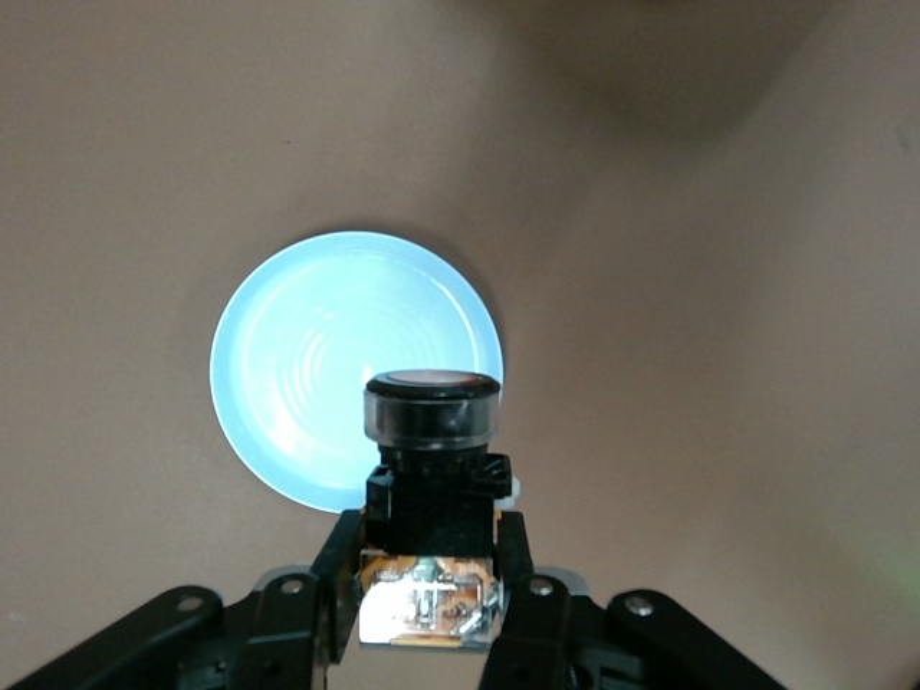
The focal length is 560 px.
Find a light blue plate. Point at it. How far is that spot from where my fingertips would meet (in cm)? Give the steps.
Where the fingertips would meet: at (429, 561), depth ≈ 16.4 cm
Light blue plate: at (347, 308), depth ≈ 36.0 cm
Ahead = object depth - fingertip depth = 36.0 - 16.4 = 19.6 cm
Right of the fingertips ≈ -6.5 cm
Down from the fingertips ≈ -9.0 cm
Distance = sqrt(ahead^2 + right^2 + down^2) = sqrt(19.6^2 + (-6.5)^2 + (-9.0)^2) = 22.5 cm
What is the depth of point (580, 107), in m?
0.361
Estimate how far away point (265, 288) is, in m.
0.347
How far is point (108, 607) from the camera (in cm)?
38.4
